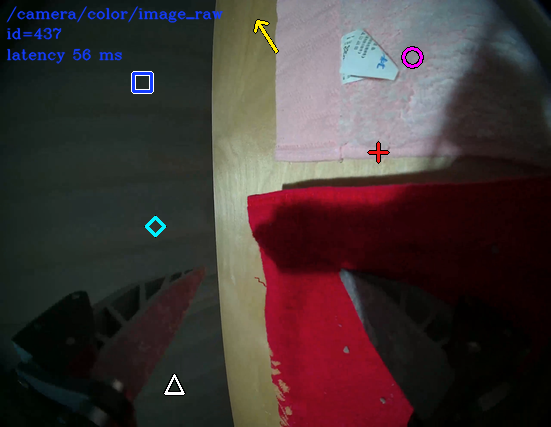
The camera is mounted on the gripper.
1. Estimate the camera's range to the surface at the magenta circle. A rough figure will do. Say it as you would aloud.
eight centimetres
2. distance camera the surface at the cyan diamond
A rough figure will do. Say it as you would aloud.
seventy-three centimetres
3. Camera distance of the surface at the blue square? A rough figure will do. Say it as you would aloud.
fifty-eight centimetres
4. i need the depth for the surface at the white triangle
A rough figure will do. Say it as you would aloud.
eighty-eight centimetres
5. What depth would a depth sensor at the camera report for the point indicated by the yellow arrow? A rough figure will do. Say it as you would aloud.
sixteen centimetres
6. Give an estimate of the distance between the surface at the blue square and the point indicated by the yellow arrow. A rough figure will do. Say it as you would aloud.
sixty-three centimetres
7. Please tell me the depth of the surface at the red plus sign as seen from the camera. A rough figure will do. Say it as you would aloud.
ten centimetres
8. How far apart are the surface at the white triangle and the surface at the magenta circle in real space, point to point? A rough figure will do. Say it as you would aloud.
one hundred thirty-five centimetres
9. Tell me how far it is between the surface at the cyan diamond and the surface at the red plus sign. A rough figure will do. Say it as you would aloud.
eighty centimetres
